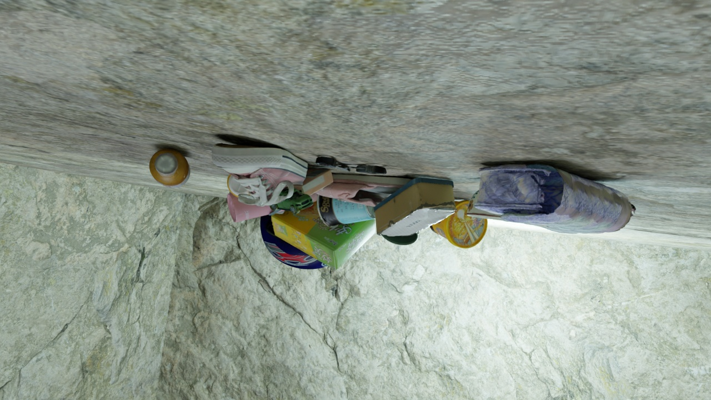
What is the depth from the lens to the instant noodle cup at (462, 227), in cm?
128.3
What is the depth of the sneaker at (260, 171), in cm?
79.3
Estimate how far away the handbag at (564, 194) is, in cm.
67.3
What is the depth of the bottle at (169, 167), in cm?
95.2
